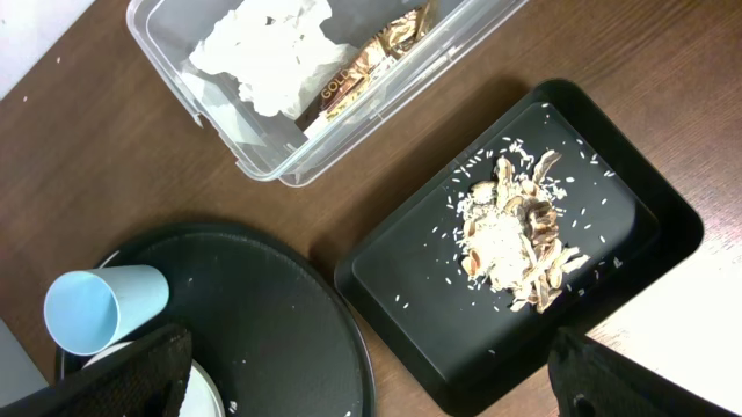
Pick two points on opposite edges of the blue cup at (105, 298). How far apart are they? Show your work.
True span: about 6.9 cm
Endpoints: (102, 269), (111, 344)
Span in pixels = sqrt((111 - 102)^2 + (344 - 269)^2) = 76 px
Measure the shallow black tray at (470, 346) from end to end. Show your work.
True span: about 27.7 cm
Endpoints: (400, 357), (636, 150)
Span in pixels = sqrt((636 - 400)^2 + (357 - 150)^2) = 314 px
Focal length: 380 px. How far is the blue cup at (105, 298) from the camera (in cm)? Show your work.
Distance from the camera = focal length * true span / span in pixels = 380 * 6.9 / 76 = 34.5 cm
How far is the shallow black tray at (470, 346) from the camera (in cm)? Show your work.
Distance from the camera = focal length * true span / span in pixels = 380 * 27.7 / 314 = 33.5 cm
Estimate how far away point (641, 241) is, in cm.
34.0
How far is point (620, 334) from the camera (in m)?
0.349
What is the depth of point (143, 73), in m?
0.414
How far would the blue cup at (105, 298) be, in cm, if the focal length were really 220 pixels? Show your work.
Distance from the camera = focal length * true span / span in pixels = 220 * 6.9 / 76 = 20.0 cm
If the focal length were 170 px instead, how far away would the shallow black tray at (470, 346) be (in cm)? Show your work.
Distance from the camera = focal length * true span / span in pixels = 170 * 27.7 / 314 = 15.0 cm
